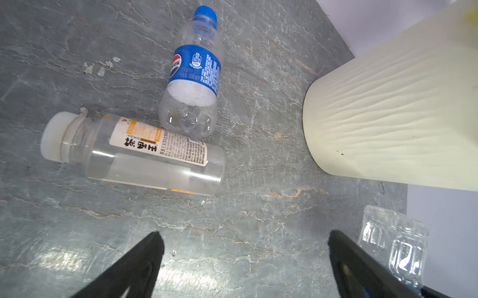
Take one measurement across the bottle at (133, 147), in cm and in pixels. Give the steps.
True size ≈ 5.4 cm
Edge pixels: (127, 183), (139, 122)
Apparent size = √((139 - 127)² + (183 - 122)²) = 62 px
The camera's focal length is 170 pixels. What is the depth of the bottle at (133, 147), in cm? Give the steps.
Depth = focal length · true size / apparent size = 170 · 5.4 / 62 = 14.8 cm
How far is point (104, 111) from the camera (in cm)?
18.3
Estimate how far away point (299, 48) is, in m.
0.371
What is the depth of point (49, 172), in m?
0.158
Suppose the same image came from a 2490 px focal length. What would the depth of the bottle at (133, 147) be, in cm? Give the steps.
Depth = focal length · true size / apparent size = 2490 · 5.4 / 62 = 216.9 cm
